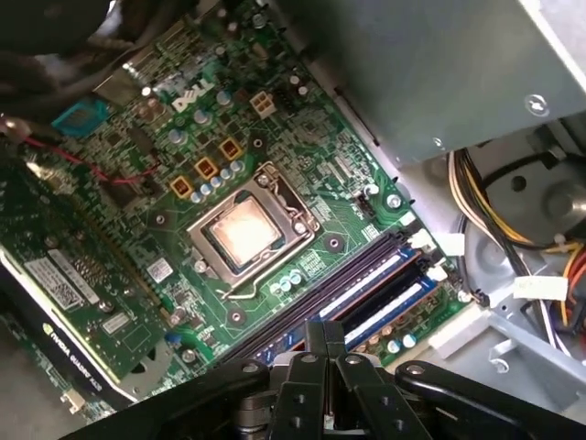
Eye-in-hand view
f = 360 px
1. What would you say the width of the processor socket seen at 261,225 is? Reply in plain English.
My estimate is 0.067 m.
2. distance camera the processor socket seen at 261,225
Reply in plain English.
The depth is 0.213 m.
3. depth from camera for the motherboard seen at 211,211
Reply in plain English.
The camera is 0.214 m from the motherboard seen at 211,211.
